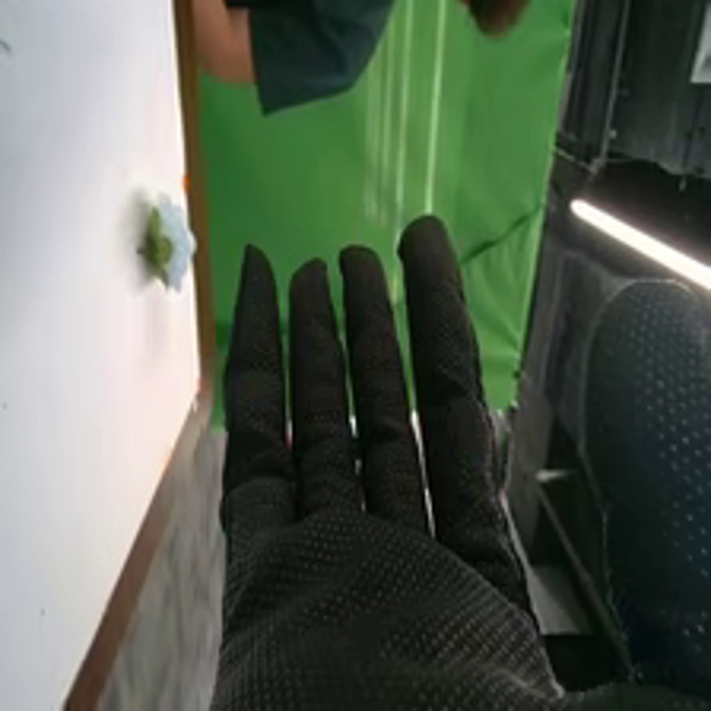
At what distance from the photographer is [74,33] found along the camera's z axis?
0.22m

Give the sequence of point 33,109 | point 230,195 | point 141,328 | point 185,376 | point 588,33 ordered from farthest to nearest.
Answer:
point 588,33, point 230,195, point 185,376, point 141,328, point 33,109

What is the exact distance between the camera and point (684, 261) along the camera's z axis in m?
1.72

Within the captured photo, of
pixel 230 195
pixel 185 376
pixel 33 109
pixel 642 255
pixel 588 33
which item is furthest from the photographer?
pixel 588 33

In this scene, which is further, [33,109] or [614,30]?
[614,30]

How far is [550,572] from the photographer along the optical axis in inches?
114.76

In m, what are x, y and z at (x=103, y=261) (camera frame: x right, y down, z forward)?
(-0.180, -0.036, 0.250)

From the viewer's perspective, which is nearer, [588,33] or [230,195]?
[230,195]

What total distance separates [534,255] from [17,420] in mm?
1605

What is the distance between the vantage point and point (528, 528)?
325.9 centimetres

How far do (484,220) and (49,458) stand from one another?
1452 mm

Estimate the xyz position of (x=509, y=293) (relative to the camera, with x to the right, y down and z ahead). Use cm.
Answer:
(63.2, -14.1, 150.1)

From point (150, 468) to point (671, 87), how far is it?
2.80 m

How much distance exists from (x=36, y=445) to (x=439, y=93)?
138.8 centimetres

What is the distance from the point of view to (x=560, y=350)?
2.70 metres

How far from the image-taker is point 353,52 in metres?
0.76

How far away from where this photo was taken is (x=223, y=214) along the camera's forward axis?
139.6 centimetres

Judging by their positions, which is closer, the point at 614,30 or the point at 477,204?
the point at 477,204

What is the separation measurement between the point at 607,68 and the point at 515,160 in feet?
5.51

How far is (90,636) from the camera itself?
24.6cm

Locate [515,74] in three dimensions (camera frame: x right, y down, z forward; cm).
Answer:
(59.9, -59.8, 136.0)

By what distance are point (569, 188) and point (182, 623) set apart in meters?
3.11

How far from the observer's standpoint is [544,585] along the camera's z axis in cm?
285.9
